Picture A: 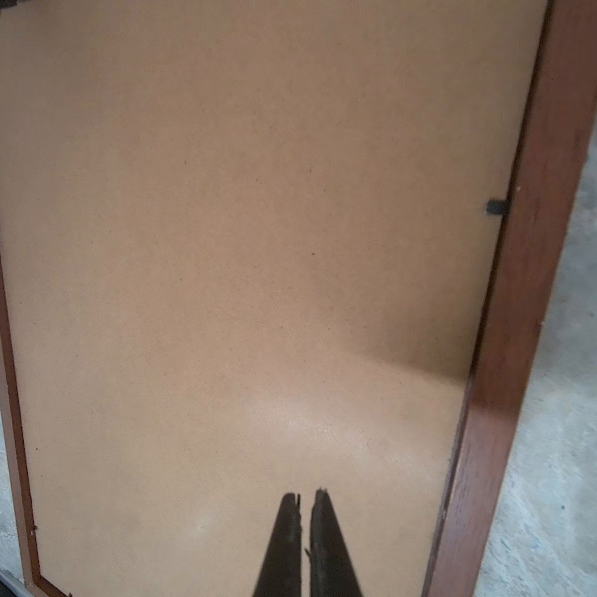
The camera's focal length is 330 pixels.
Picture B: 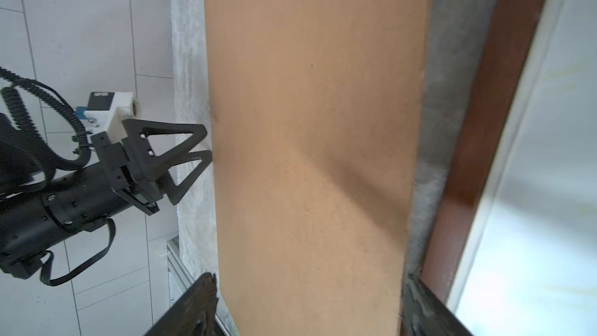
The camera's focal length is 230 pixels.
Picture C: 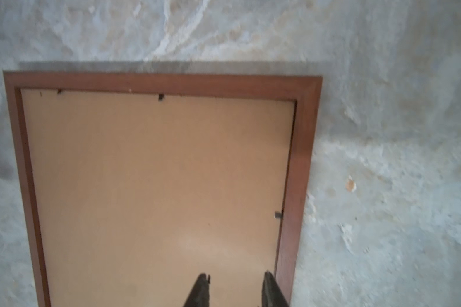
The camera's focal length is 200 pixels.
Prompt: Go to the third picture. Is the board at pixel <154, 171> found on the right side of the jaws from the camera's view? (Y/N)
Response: N

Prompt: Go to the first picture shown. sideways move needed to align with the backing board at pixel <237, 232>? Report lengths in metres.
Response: 0.03 left

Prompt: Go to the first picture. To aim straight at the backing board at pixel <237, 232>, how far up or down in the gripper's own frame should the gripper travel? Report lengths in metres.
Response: 0.05 up

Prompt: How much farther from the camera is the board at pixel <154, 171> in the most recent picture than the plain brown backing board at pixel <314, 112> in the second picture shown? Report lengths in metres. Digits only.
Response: 0.06

